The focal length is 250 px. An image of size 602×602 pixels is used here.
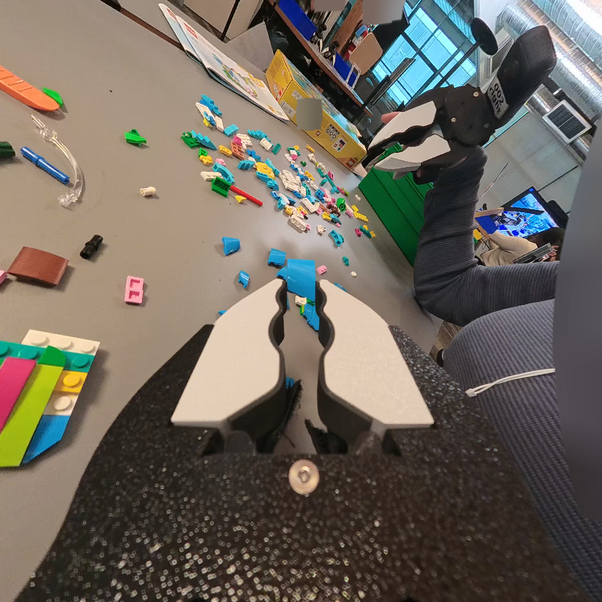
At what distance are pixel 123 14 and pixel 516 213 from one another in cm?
582.9

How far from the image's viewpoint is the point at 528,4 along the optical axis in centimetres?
354.2

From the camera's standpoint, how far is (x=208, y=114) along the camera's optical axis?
0.314m

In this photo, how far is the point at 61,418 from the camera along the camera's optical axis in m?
0.097

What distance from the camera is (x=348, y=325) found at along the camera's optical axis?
0.311 ft

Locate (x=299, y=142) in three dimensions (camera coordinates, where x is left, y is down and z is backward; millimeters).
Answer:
(3, -334, -532)

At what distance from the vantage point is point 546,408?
0.197 meters

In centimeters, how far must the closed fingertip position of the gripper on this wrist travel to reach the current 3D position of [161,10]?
57.1

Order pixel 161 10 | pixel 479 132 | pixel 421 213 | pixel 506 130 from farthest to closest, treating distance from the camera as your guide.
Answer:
pixel 506 130
pixel 421 213
pixel 161 10
pixel 479 132

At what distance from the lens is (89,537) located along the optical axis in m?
0.045

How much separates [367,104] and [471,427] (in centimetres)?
228.8

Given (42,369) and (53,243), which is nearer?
(42,369)

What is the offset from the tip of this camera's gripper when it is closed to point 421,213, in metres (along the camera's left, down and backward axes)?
(-0.271, -0.189, -0.427)

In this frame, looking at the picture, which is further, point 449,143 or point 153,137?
point 449,143

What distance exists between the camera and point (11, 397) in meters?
0.087

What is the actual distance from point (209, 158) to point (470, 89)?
1.103ft

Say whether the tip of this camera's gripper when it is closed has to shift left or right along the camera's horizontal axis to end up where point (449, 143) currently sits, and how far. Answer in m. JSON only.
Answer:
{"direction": "right", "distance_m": 0.188}

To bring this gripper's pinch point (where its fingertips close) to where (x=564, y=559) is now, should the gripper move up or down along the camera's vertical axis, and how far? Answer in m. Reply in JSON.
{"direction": "down", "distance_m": 0.172}

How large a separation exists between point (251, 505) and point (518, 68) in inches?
16.08

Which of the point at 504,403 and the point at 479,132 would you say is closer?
the point at 504,403

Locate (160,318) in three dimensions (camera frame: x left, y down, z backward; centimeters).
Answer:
(8.3, 1.0, -14.9)

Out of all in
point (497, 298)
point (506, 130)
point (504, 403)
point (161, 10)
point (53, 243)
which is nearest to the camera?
point (53, 243)

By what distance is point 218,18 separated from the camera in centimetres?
316.0

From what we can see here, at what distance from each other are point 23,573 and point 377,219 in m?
0.675

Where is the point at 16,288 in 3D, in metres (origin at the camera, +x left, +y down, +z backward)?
(0.128, -0.006, -0.114)

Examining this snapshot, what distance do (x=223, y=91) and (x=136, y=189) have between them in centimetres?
33.4

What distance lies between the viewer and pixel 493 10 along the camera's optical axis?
3715 mm
